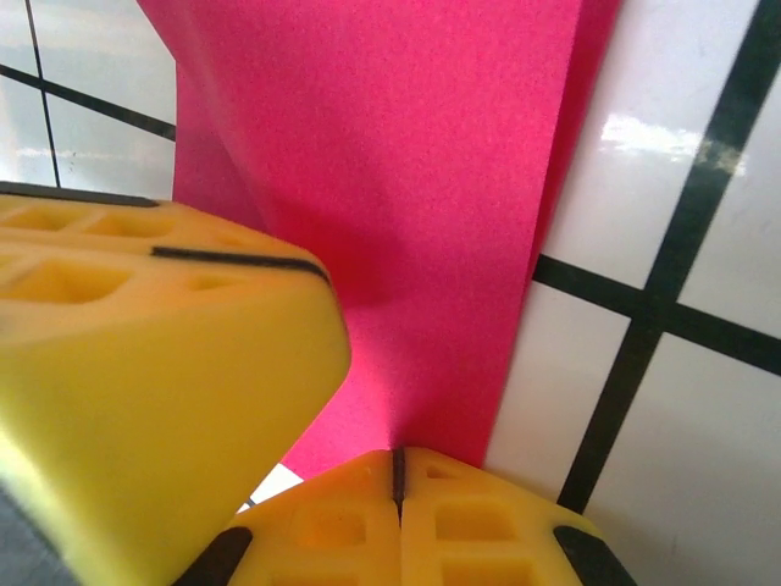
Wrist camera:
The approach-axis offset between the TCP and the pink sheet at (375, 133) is 0.6 cm.
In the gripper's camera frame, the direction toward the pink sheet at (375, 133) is up.
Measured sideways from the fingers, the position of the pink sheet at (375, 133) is 0.4 cm to the left.
